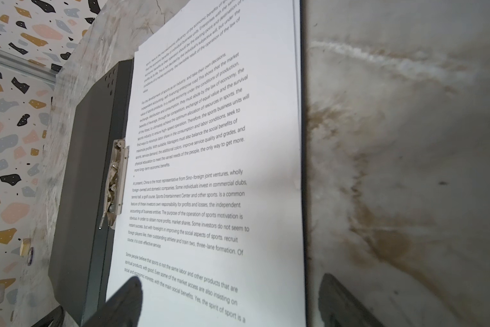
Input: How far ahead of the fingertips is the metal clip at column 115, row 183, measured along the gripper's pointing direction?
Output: ~158 mm
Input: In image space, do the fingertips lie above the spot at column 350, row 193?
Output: no
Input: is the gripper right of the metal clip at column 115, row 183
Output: yes
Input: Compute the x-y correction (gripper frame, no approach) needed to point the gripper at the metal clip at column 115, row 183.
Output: 136 mm left, 48 mm down
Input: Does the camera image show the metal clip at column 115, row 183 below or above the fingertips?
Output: above
